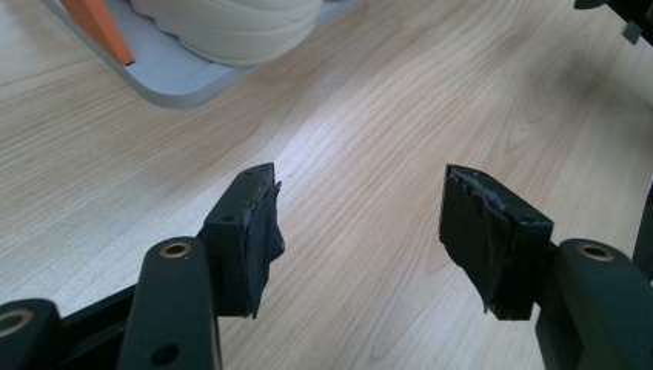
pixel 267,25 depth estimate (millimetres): 163
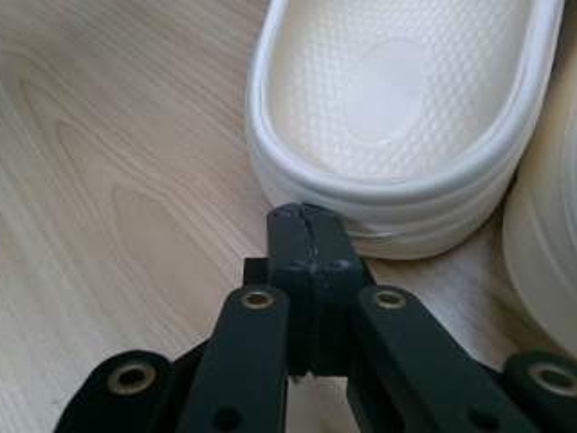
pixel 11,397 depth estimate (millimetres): 136
